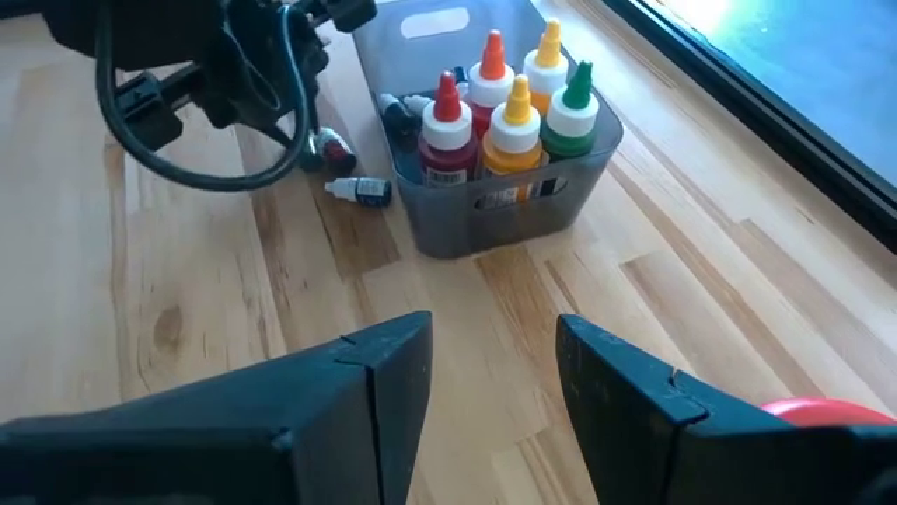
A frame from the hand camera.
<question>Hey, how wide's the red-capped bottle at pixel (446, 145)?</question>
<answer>Around 2.6 centimeters across.</answer>
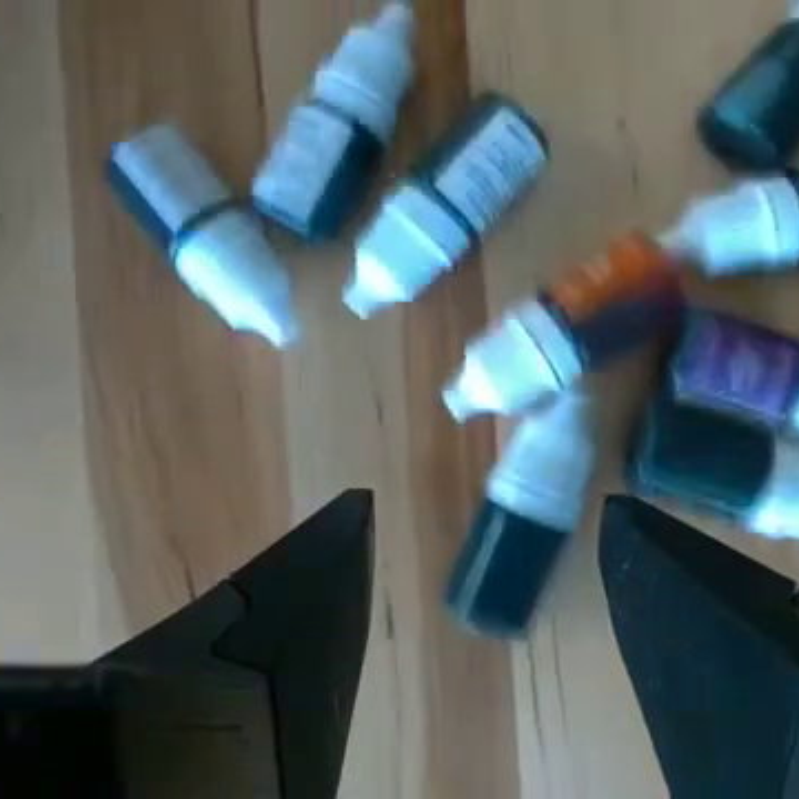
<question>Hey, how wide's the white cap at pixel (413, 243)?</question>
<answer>Around 1.5 centimeters across.</answer>
